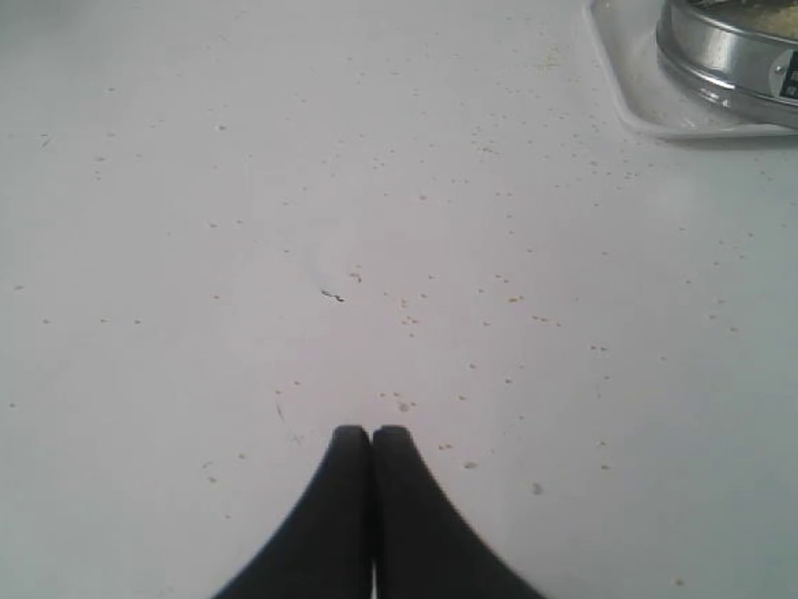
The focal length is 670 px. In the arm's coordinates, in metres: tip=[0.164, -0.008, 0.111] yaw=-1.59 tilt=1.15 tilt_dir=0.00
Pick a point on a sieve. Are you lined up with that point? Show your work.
Sieve: pixel (730, 61)
Going straight down, the gripper lands: below the picture
Gap right in the picture ~ 0.198 m
Gap up in the picture ~ 0.290 m
Picture right, in the arm's axes = (cos(yaw), sin(yaw)) = (cos(-1.59), sin(-1.59)) = (-0.019, -1.000)
Picture up, in the arm's axes = (-sin(yaw), cos(yaw)) = (1.000, -0.019)
Move = gap right * picture right + gap up * picture up = 0.198 * (-0.019, -1.000) + 0.290 * (1.000, -0.019) = (0.286, -0.204) m
New position = tip + move = (0.164, -0.008) + (0.286, -0.204) = (0.450, -0.212) m
Distance to move = sqrt(0.286**2 + (-0.204)**2) = 0.351 m
Lined up (within 0.02 m)? 0.351 >= 0.02, so no
